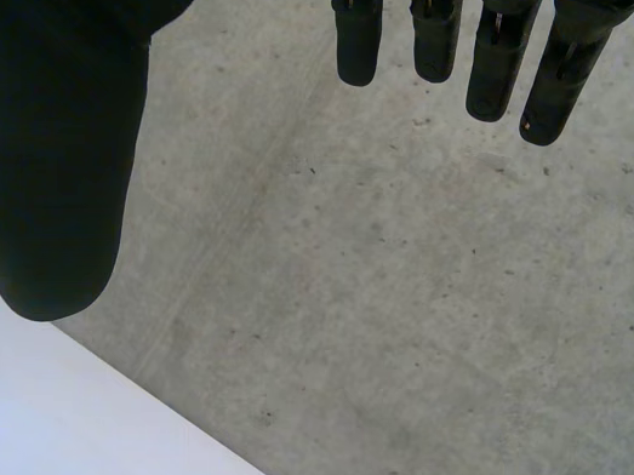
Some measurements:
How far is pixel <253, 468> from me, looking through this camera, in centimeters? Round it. It's roughly 71 cm from the lens.
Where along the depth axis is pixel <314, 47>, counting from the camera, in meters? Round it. Depth: 0.73 m.
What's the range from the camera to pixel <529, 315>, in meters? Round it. Approximately 0.66 m.
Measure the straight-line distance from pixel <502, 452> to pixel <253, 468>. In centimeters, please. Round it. Estimated: 36 cm.
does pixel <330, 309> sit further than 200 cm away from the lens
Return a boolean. false
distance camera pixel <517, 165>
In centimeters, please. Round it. Pixel <517, 165> sits about 67 cm away.
